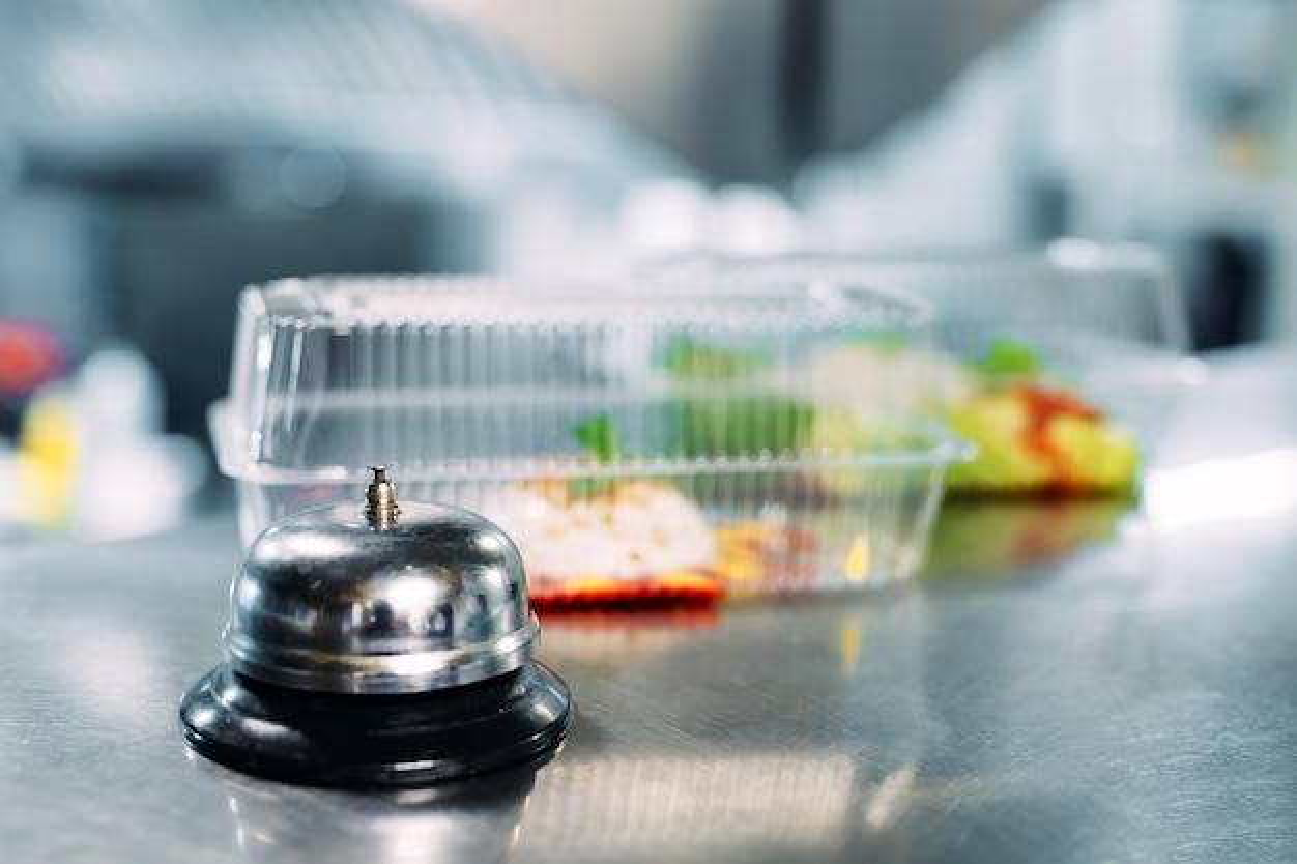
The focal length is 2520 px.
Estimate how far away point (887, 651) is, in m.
0.61
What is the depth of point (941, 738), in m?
0.54
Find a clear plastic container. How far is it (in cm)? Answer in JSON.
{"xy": [603, 421], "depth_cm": 65.8}
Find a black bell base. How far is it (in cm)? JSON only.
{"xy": [376, 730], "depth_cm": 50.7}
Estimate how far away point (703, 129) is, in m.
0.87
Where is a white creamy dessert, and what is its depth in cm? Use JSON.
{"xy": [603, 529], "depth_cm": 64.1}
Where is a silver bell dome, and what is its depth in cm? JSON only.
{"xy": [382, 599], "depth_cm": 50.5}
